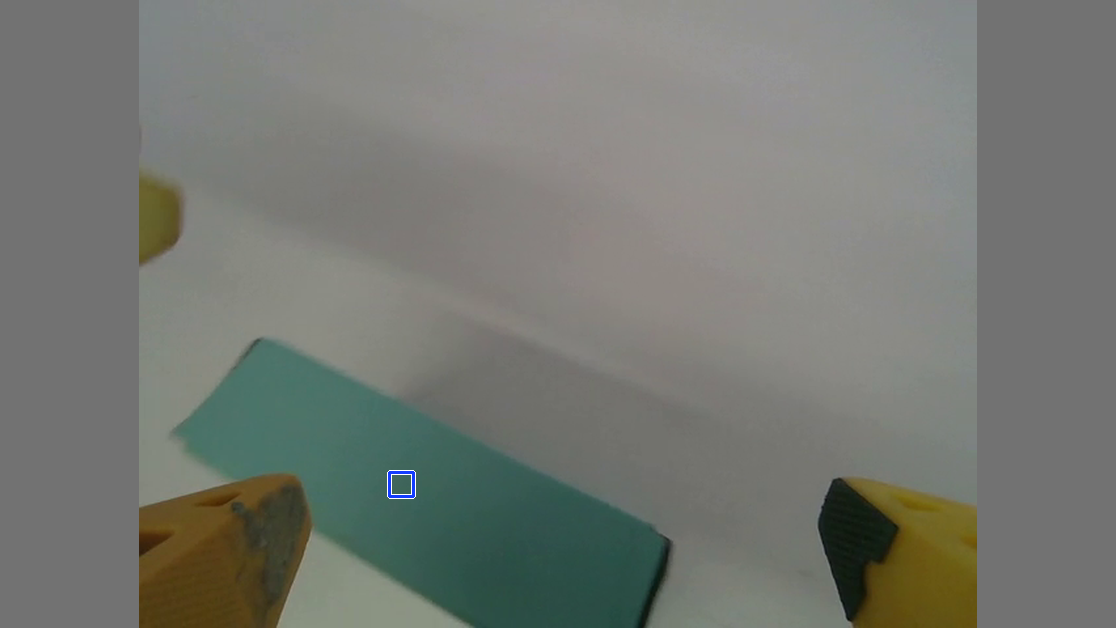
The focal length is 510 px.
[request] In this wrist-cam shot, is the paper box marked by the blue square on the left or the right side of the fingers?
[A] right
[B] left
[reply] [B]
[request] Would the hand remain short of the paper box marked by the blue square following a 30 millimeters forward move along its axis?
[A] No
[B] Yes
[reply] [B]
